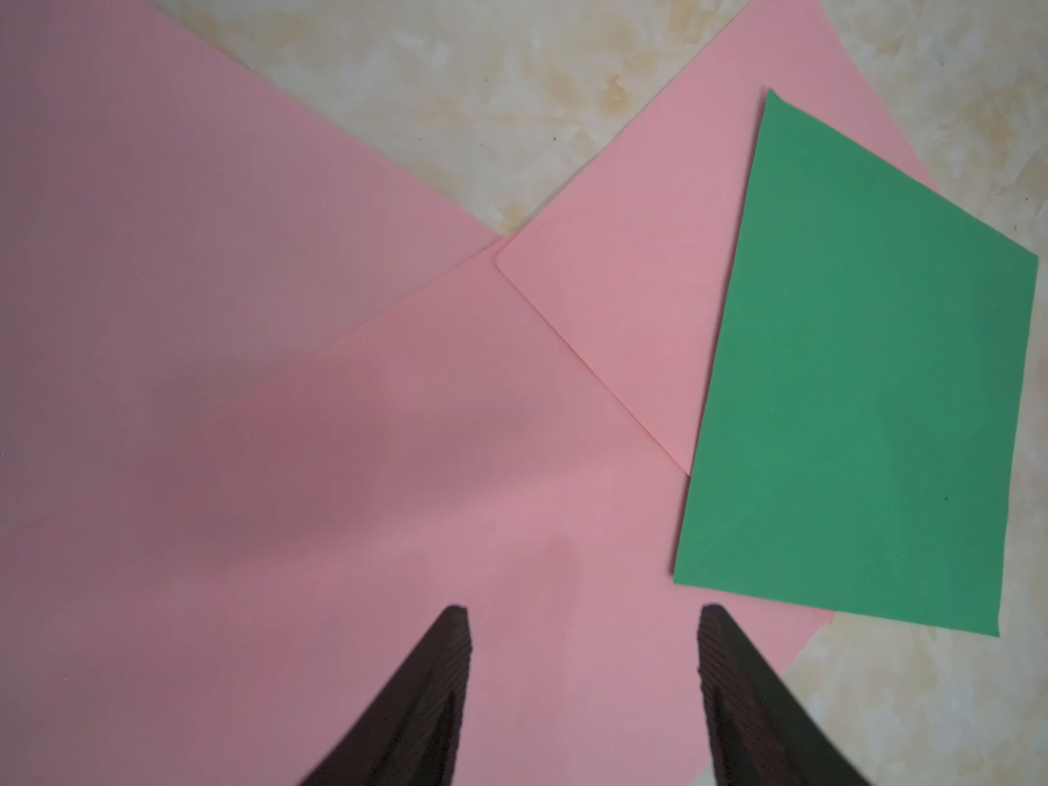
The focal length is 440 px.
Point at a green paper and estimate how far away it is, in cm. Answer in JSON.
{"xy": [848, 505], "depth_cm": 18.9}
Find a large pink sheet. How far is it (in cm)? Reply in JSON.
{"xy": [197, 620], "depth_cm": 11.5}
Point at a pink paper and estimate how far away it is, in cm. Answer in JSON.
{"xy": [621, 263], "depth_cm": 16.0}
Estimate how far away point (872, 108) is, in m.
0.21
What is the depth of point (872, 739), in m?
0.19
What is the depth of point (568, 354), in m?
0.15
